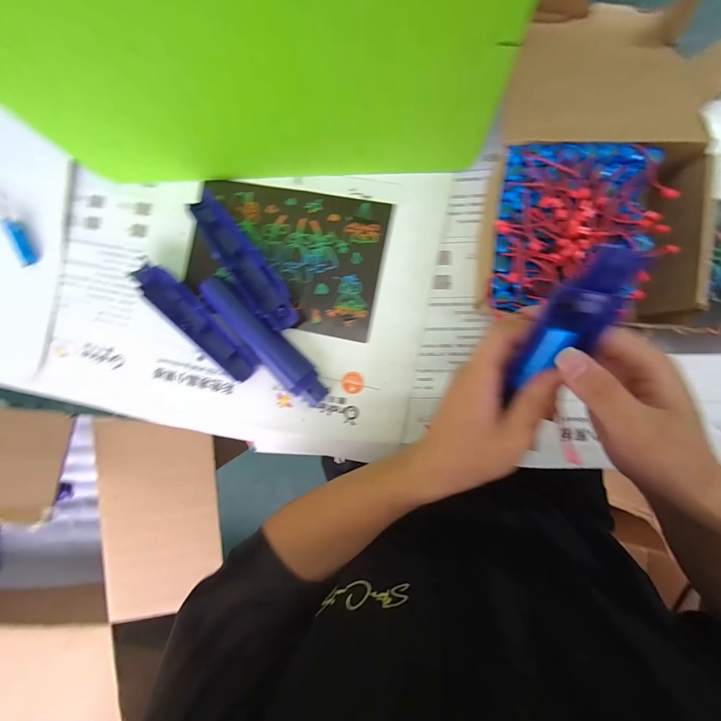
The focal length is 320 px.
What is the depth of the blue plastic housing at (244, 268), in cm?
33.3
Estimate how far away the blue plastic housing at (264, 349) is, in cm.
32.9
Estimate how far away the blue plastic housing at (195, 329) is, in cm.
33.6
